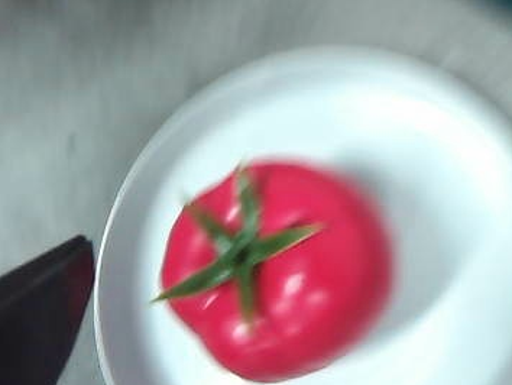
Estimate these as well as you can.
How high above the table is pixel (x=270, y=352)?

5.2 cm

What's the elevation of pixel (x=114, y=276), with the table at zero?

1.5 cm

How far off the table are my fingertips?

14.8 cm

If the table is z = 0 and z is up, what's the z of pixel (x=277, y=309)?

5.7 cm

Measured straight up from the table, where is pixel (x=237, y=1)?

0.0 cm

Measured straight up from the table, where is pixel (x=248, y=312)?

5.7 cm

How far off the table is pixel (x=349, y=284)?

5.2 cm

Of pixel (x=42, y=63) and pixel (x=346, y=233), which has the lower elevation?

Pixel (x=42, y=63)

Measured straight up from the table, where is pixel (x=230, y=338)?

5.4 cm

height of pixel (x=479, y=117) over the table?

1.8 cm

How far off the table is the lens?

27.1 cm

